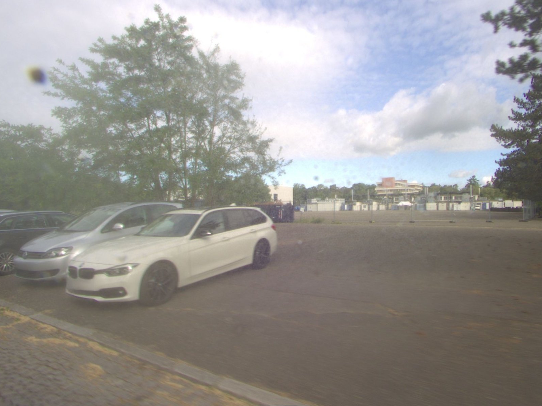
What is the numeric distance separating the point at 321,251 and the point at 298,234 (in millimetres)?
4757

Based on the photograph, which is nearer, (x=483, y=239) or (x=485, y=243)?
(x=485, y=243)

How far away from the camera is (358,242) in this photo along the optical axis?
1119 cm

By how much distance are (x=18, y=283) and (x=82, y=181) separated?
1032 cm

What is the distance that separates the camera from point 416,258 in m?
8.04

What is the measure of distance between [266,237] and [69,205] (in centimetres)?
931

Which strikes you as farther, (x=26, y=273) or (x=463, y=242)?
(x=463, y=242)

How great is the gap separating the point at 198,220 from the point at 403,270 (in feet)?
14.2

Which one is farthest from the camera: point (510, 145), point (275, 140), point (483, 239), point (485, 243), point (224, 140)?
point (510, 145)

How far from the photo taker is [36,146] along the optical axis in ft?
46.3

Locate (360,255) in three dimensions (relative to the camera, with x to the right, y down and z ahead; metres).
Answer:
(2.42, 1.36, 8.81)

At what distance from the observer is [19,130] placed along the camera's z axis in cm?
1432

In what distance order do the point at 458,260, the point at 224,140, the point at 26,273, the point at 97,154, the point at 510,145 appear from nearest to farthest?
the point at 26,273, the point at 458,260, the point at 97,154, the point at 224,140, the point at 510,145

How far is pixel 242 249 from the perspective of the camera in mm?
6988

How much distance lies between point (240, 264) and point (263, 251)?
79cm

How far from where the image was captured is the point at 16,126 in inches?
558

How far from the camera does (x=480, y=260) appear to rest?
763 cm

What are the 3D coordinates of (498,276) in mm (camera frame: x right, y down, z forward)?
(4307, 1351, 6055)

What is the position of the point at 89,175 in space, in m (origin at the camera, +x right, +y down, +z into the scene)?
(-7.38, -1.10, 14.04)

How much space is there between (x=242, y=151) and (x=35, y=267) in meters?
13.7

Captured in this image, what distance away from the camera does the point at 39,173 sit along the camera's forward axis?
42.8 ft

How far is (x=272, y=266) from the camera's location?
785 cm

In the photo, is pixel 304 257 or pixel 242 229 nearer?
pixel 242 229
